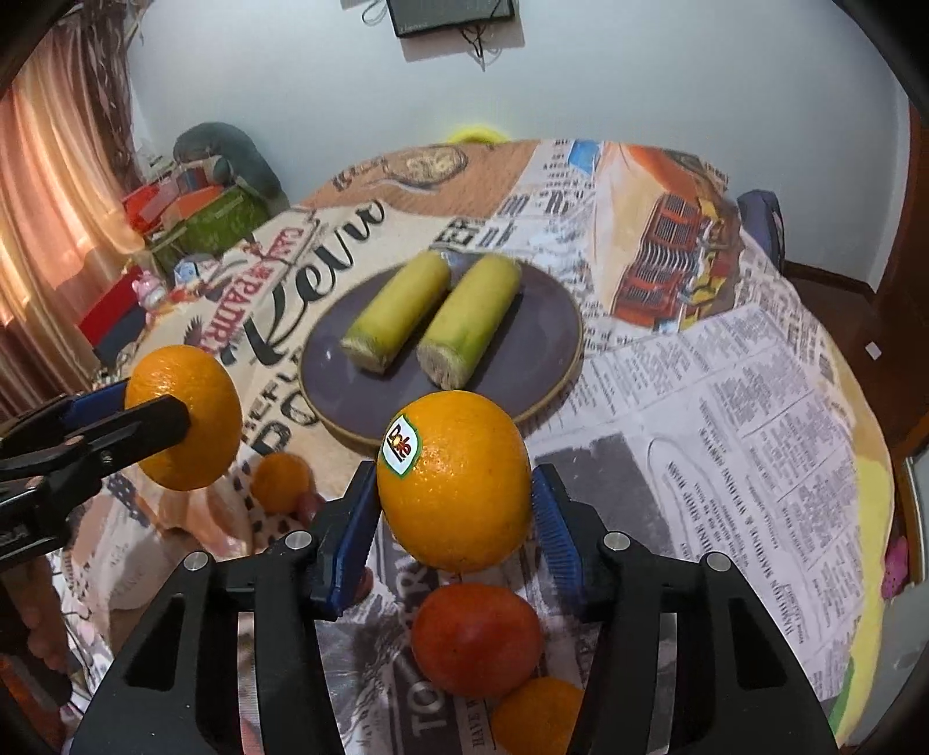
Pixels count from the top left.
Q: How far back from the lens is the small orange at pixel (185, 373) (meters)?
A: The small orange at pixel (185, 373) sits about 0.120 m away.
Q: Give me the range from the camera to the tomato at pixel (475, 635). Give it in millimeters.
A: Roughly 100 mm.
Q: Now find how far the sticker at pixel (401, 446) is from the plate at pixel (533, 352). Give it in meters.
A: Straight line: 0.144 m.
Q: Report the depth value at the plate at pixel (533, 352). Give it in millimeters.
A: Close to 223 mm.
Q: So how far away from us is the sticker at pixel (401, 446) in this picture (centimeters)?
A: 10.0 cm, roughly.
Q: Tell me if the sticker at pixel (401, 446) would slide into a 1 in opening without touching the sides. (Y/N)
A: Y
